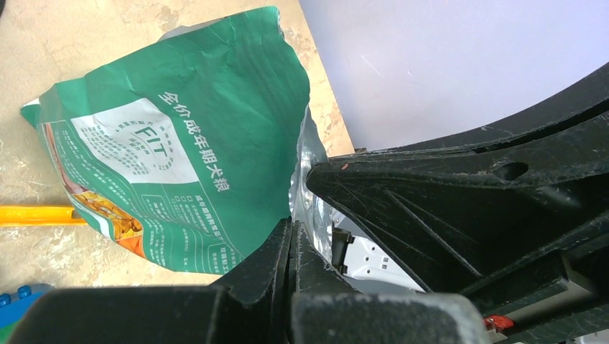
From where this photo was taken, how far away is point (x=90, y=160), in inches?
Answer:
8.3 inches
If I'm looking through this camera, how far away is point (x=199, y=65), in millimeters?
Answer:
150 millimeters
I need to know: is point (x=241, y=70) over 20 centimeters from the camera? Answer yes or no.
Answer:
no
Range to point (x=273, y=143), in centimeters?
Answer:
15.5 centimeters
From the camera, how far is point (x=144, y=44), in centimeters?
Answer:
41.7 centimeters
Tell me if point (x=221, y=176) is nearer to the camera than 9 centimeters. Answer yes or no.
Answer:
no
